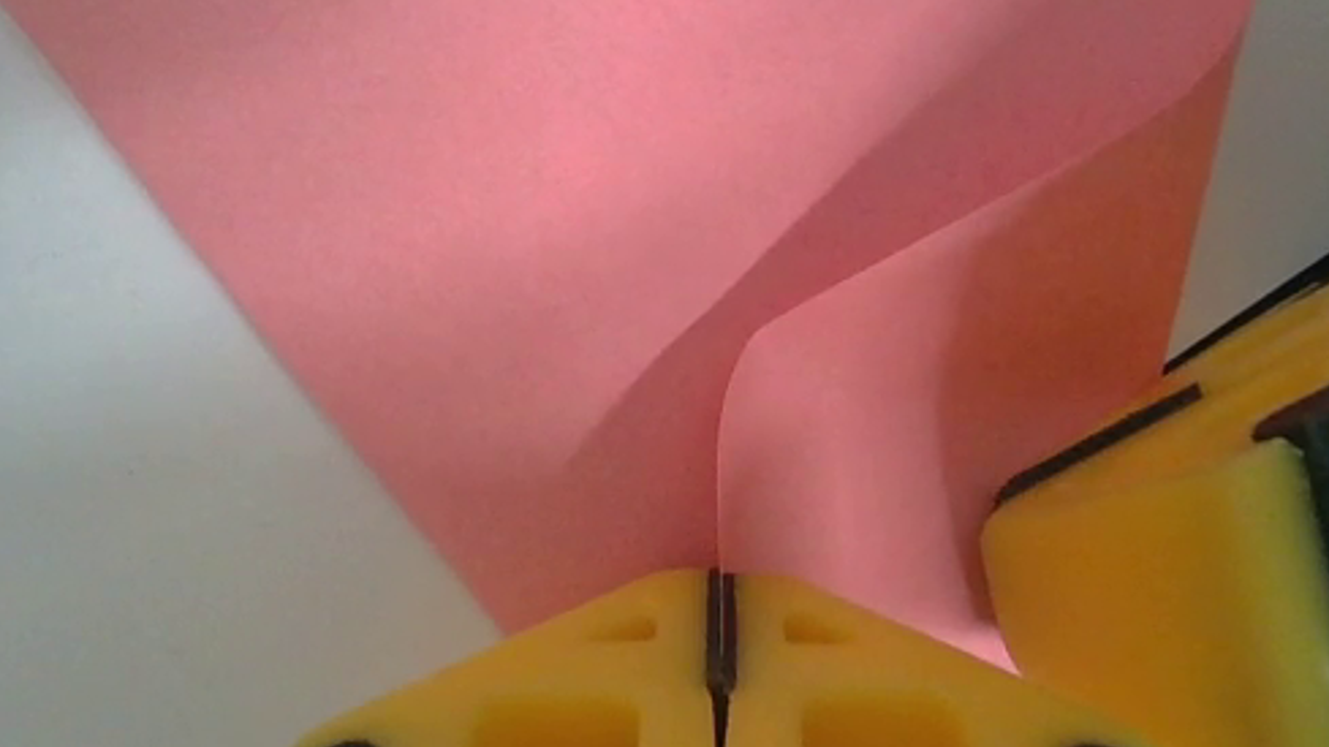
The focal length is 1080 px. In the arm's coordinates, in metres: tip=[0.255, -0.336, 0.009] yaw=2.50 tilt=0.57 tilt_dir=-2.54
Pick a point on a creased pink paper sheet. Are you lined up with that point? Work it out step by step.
Creased pink paper sheet: pixel (661, 12)
Going straight down, the gripper lands at: (715, 616)
Error right in the image ≈ -0.006 m
Error up in the image ≈ 0.055 m
Image right, in the arm's axes = (cos(yaw), sin(yaw)) = (cos(2.50), sin(2.50)) = (-0.801, 0.598)
Image up, in the arm's axes = (-sin(yaw), cos(yaw)) = (-0.598, -0.801)
Move = error right × image right + error up × image up = -0.006 × (-0.801, 0.598) + 0.055 × (-0.598, -0.801) = (-0.028, -0.048) m
Goal = tip + move = (0.255, -0.336) + (-0.028, -0.048) = (0.227, -0.384) m
Distance to move = √((-0.028)² + (-0.048)²) = 0.056 m
Lined up (within 0.02 m)? 0.056 ≥ 0.02, so no
